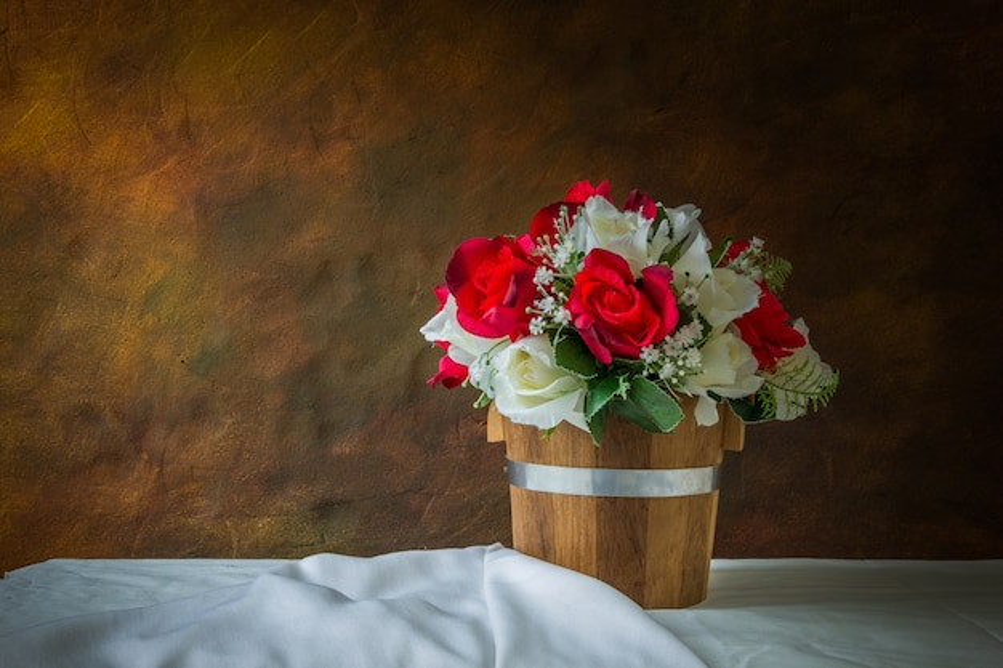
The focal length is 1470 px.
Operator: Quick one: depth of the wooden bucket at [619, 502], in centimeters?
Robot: Estimated at 109.7 cm.
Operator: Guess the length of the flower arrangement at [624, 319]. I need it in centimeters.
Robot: Approximately 30.0 cm.
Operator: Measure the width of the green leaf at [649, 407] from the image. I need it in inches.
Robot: About 1.2 in, judging by the image.
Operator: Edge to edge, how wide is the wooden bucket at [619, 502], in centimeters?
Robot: 15.8 cm, roughly.
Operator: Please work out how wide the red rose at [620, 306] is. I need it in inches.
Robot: Somewhere near 3.0 in.
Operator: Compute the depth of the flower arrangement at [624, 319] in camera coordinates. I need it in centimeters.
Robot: 104.5 cm, roughly.
